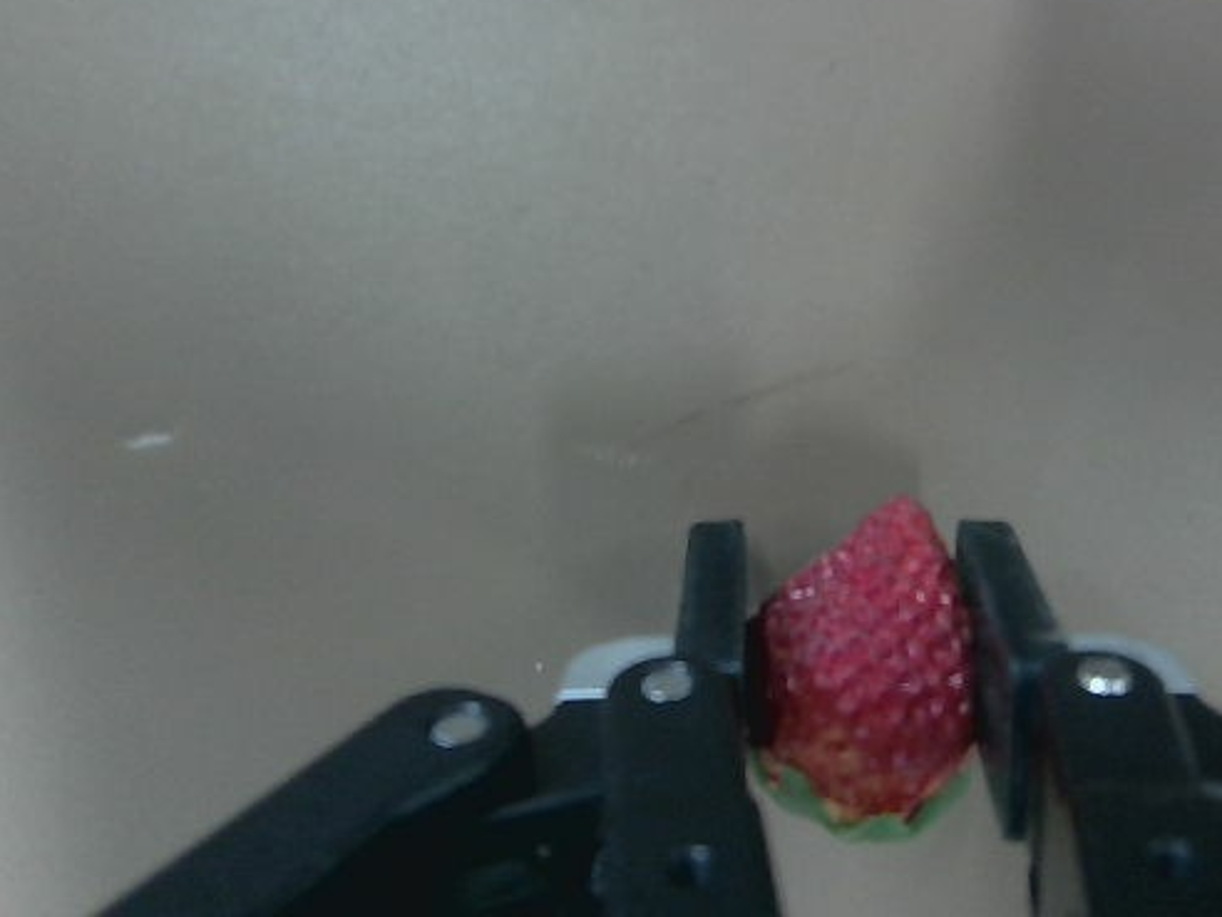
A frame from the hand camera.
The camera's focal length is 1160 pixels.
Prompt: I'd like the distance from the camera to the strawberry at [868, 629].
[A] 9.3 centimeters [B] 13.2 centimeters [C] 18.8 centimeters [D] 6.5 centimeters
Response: [B] 13.2 centimeters

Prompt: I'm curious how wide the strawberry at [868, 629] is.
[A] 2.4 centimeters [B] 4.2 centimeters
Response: [A] 2.4 centimeters

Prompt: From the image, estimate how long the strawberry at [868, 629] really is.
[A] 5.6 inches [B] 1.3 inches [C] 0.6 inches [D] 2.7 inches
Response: [B] 1.3 inches

